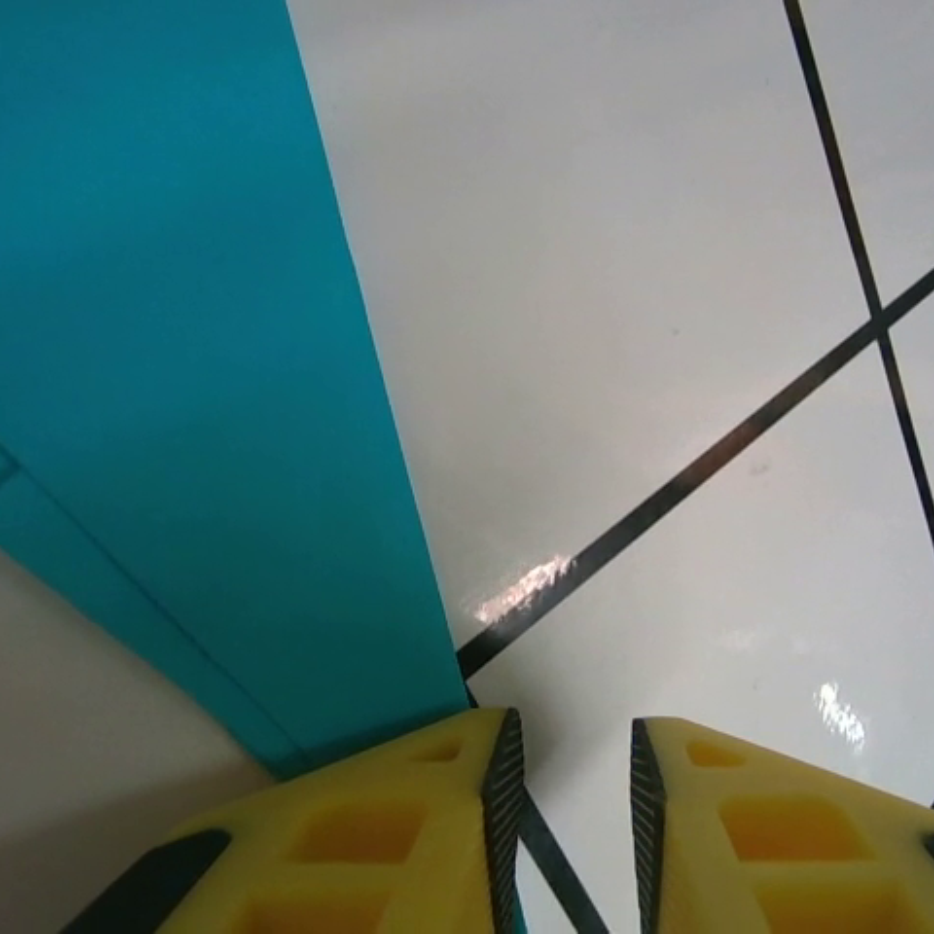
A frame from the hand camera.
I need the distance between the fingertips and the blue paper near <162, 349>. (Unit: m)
0.064 m
